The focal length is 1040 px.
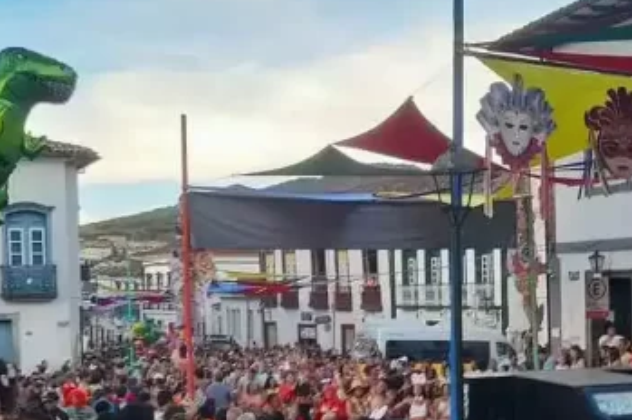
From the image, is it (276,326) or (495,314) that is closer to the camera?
(495,314)

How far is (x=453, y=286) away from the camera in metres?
9.12

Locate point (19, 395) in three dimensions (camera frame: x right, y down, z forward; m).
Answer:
(-3.58, 2.27, 12.99)

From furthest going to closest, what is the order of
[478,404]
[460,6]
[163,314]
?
[163,314] → [478,404] → [460,6]

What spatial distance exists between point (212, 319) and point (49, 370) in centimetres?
2618

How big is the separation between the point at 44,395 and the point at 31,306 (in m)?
18.5

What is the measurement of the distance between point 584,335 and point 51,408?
12122mm

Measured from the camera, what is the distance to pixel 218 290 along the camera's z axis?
140 feet

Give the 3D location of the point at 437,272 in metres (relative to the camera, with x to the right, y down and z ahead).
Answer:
(4.27, 2.20, 36.31)

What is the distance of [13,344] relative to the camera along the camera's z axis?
1310 inches

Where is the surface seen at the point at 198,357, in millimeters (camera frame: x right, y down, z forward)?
(-2931, 3725, 26461)

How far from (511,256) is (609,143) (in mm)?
10061

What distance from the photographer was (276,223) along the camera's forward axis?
1382 cm

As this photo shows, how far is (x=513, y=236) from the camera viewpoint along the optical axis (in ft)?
55.9

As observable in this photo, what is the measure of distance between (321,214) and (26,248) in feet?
68.6

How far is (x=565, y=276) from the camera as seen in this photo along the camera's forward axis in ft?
69.5

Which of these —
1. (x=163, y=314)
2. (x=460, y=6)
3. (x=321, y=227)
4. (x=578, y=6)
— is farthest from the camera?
(x=163, y=314)

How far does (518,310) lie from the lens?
91.9 feet

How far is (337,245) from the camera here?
14.5 metres

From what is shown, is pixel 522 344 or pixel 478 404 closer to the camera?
pixel 478 404

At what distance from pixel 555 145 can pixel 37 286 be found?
79.5ft

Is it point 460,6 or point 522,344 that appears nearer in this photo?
point 460,6

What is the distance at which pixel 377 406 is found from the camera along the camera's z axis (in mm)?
12621
